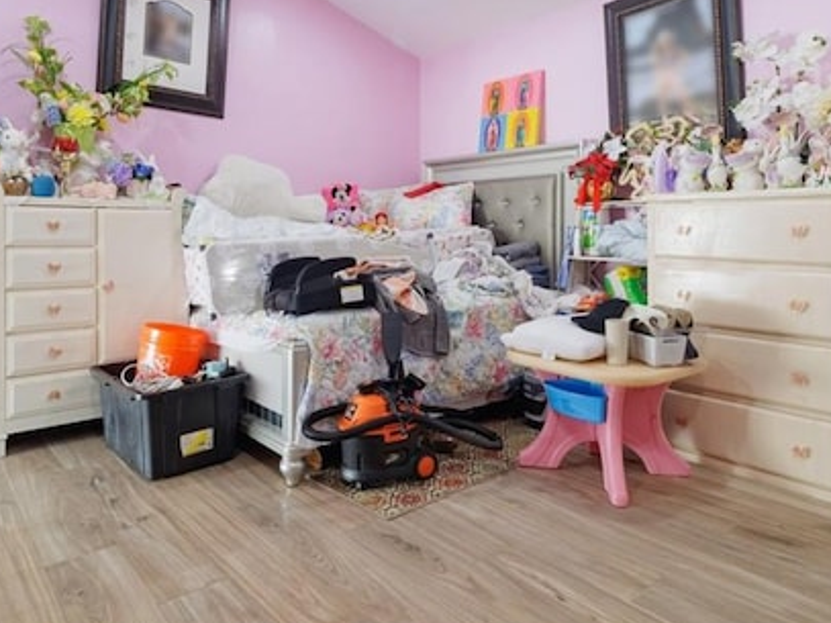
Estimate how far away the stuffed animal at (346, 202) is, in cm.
372.5
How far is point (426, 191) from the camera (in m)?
4.031
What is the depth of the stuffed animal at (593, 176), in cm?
318.6
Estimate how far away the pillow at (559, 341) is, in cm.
218.8
